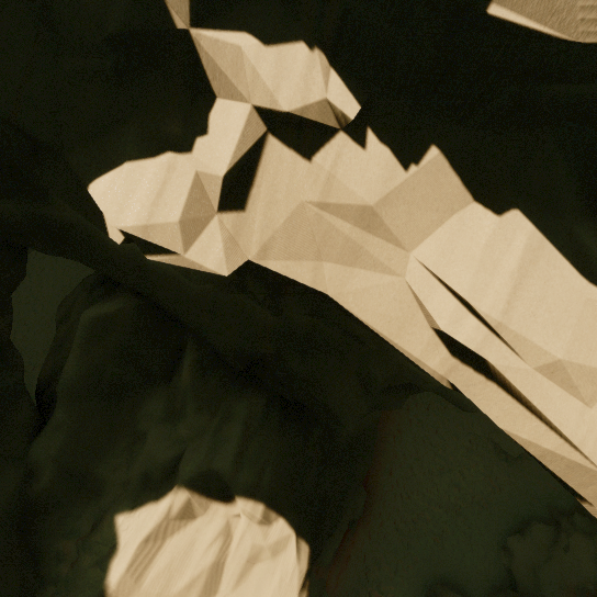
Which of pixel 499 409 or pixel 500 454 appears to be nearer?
pixel 499 409

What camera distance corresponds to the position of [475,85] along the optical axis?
3700 mm

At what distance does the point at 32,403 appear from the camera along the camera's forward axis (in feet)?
31.4

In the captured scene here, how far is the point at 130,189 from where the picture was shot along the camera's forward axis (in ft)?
14.5

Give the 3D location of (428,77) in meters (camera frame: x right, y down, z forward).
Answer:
(1.48, -2.51, 3.83)

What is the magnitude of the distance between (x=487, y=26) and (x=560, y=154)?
1881mm

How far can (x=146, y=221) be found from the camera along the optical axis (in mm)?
4418

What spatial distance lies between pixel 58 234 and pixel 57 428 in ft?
16.3

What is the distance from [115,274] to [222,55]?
7.02 metres

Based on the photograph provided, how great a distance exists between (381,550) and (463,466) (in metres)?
5.87

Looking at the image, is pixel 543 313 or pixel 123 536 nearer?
pixel 543 313

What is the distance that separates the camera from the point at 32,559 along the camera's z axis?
8.85 meters

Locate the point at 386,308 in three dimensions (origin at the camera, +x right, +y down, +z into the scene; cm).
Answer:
(125, 13, 496)

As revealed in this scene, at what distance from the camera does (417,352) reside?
16.7 ft

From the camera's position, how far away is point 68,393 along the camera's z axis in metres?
9.32

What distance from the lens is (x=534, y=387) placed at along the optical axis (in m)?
4.53

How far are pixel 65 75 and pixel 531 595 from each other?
75.3ft

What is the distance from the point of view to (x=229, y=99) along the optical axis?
170 inches

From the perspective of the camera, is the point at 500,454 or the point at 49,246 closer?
the point at 49,246

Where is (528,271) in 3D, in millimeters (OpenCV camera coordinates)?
(2839, -345, 4300)

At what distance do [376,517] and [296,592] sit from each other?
679 cm

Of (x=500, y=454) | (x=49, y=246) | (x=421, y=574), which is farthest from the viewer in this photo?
(x=500, y=454)

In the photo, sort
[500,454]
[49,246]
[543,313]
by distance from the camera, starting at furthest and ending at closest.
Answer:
[500,454]
[49,246]
[543,313]
